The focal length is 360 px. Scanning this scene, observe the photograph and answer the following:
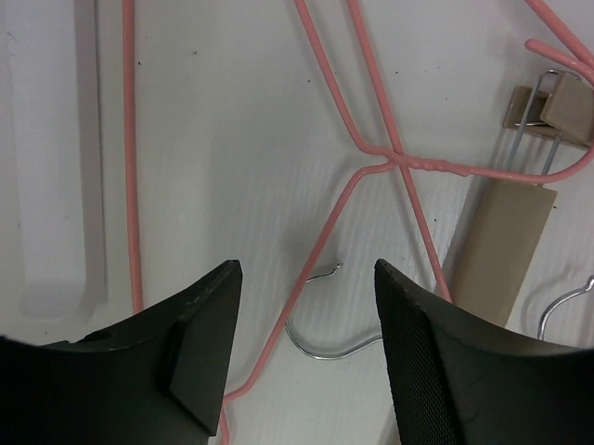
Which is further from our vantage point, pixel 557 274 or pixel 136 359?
pixel 557 274

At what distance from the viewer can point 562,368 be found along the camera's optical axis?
0.042 m

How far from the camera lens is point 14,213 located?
0.174 metres

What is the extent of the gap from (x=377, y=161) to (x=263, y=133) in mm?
59

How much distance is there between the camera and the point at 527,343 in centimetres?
6.9

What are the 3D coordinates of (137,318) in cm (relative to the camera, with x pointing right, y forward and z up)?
(-4.0, 8.7, -2.3)

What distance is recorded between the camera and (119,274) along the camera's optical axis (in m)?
0.194

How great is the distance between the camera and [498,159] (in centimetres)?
17.7

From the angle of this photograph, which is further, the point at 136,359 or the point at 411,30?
the point at 411,30

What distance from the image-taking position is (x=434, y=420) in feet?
0.251

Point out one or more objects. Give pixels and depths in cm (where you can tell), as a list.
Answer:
- wooden bar (501, 250): 16.8 cm
- silver hook (325, 357): 19.4 cm
- pink wire (418, 165)

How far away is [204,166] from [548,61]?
0.569 feet

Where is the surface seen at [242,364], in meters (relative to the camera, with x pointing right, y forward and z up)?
(-0.032, 0.197, -0.078)

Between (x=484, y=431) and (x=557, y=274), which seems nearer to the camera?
(x=484, y=431)

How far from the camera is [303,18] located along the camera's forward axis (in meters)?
0.172

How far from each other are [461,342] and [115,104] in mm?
188

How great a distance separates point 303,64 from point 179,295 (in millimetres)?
127

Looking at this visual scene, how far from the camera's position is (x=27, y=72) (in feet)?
0.539
